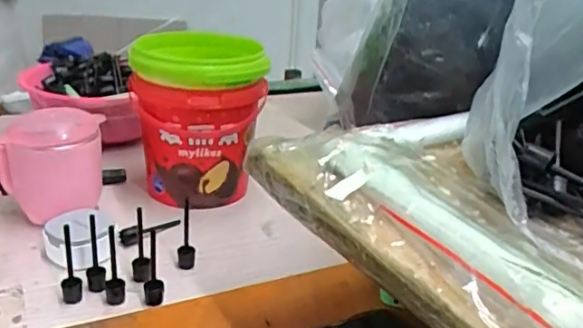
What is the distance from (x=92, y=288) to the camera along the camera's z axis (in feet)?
1.43

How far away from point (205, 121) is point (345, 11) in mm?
285

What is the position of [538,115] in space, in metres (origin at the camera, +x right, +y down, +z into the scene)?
(0.144, -0.028, 0.333)

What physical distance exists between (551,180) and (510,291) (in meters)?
0.10

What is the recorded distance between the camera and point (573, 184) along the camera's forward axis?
0.975ft

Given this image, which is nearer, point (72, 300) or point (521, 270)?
point (521, 270)

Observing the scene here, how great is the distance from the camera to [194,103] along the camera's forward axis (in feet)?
1.69

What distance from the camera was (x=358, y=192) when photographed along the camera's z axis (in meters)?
0.30

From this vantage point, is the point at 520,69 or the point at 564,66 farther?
the point at 564,66

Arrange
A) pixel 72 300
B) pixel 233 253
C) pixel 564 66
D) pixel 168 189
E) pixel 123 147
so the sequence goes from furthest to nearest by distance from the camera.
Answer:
pixel 123 147 > pixel 168 189 > pixel 233 253 > pixel 72 300 > pixel 564 66

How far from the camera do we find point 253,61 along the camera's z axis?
0.52 metres

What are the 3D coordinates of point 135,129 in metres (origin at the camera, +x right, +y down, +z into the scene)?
(-0.182, -0.041, 0.665)

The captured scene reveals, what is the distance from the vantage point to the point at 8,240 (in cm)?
49.5

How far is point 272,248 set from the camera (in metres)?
0.52

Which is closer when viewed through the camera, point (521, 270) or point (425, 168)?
point (521, 270)

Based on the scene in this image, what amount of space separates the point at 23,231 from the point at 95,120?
11.7cm

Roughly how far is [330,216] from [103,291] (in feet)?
0.74

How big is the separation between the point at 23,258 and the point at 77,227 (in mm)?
49

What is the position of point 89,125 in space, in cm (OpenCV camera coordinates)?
(-18.2, -3.5, 51.2)

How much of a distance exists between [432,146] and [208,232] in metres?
0.25

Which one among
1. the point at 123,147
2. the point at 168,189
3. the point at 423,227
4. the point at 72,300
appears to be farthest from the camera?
the point at 123,147

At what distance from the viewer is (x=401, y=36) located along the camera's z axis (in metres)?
0.45

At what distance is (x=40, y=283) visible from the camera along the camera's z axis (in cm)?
44.6
